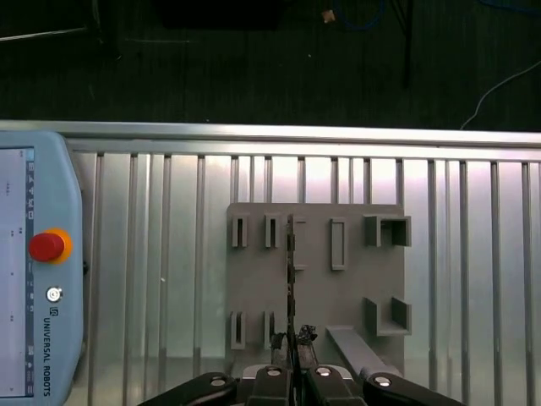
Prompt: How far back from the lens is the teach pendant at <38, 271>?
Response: 0.343 metres.

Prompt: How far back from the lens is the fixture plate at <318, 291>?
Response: 0.386 metres.

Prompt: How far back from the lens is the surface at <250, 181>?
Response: 0.397 metres.

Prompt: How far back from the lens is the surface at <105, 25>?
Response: 1.208 metres.

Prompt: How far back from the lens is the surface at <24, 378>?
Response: 0.345 metres.

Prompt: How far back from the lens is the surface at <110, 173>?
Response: 0.390 metres.

